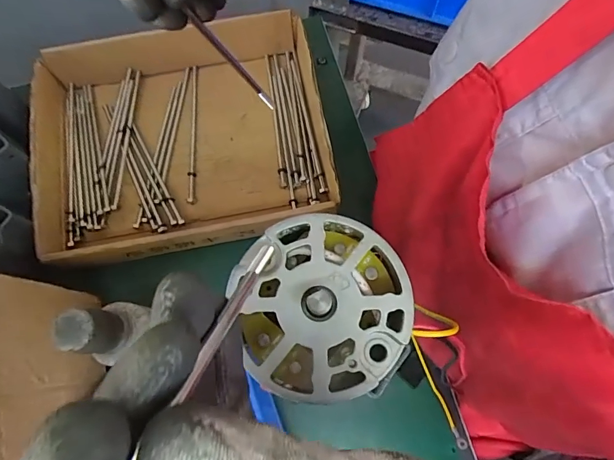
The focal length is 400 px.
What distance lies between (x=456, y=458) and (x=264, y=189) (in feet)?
1.065

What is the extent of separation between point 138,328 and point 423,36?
1.793ft

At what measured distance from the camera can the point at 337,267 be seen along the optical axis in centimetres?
17.7

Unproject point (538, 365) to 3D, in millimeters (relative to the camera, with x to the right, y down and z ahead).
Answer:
(126, 74, 219)

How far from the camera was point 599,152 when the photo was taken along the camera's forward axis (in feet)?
0.585

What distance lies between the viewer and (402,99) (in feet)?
4.070

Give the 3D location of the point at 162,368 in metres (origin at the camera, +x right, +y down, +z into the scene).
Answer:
(-0.034, 0.032, 0.094)

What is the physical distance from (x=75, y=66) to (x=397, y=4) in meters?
0.433

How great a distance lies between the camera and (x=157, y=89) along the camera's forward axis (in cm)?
50.0

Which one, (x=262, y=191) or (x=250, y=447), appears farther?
(x=262, y=191)

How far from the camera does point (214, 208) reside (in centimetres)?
44.7

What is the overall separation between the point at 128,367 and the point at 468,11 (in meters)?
0.254

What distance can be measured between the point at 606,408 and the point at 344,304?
135mm

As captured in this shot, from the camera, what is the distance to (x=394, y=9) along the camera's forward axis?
0.584 meters

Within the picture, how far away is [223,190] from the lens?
45.0cm

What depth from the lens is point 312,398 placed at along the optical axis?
163 mm

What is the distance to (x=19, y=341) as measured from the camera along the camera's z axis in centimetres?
30.2

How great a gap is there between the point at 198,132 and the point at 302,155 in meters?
0.129

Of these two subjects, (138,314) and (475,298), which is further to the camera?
(138,314)

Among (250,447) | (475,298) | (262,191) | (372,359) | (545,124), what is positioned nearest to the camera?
(250,447)

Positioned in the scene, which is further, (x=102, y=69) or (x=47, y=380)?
(x=102, y=69)

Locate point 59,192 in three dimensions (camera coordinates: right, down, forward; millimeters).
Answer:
(-261, -40, 427)

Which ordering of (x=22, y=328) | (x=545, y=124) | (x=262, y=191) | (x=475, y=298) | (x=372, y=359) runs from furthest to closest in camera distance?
(x=262, y=191) → (x=22, y=328) → (x=475, y=298) → (x=545, y=124) → (x=372, y=359)
